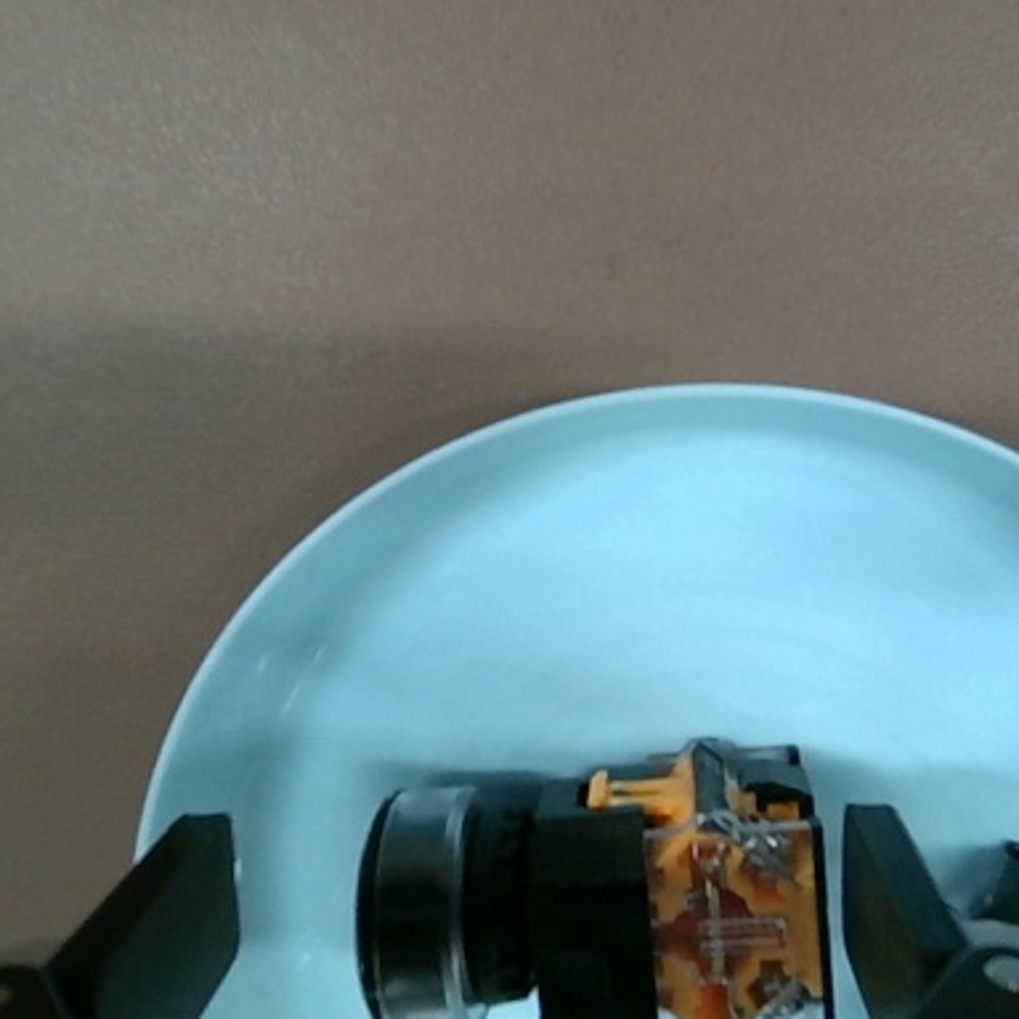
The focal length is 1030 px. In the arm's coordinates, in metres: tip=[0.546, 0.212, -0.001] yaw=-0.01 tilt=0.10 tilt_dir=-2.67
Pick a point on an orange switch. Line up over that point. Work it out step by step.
Orange switch: at (670, 930)
Where the gripper would land: (546, 830)
Error right in the image ≈ 0.020 m
Error up in the image ≈ -0.005 m
Image right, in the arm's axes = (cos(yaw), sin(yaw)) = (cos(-0.01), sin(-0.01)) = (1.000, -0.010)
Image up, in the arm's axes = (-sin(yaw), cos(yaw)) = (0.010, 1.000)
Move = error right × image right + error up × image up = 0.020 × (1.000, -0.010) + (-0.005) × (0.010, 1.000) = (0.020, -0.005) m
New position = tip + move = (0.546, 0.212) + (0.020, -0.005) = (0.566, 0.207) m
Distance to move = √(0.020² + (-0.005)²) = 0.021 m
Lined up before moving (within 0.02 m)? 0.021 ≥ 0.02, so no
